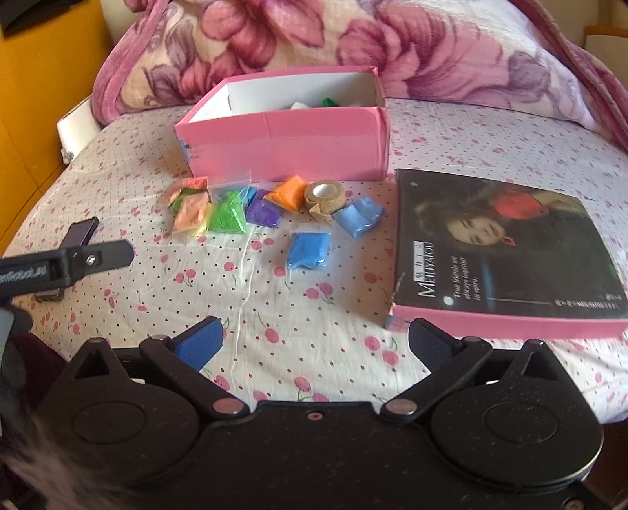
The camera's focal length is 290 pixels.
the spot at pixel <391, 80> vs the spot at pixel <348, 501> closest: the spot at pixel <348, 501>
the spot at pixel <555, 244> depth estimate: 23.6 centimetres
Distance (the spot at pixel <555, 244>, the spot at pixel <151, 182>): 60.0 centimetres
the spot at pixel <151, 182> observed depth: 44.8 centimetres
sensor-to-spot at pixel <484, 116> distance: 50.8 centimetres
the spot at pixel <326, 341> camera depth: 23.7 centimetres
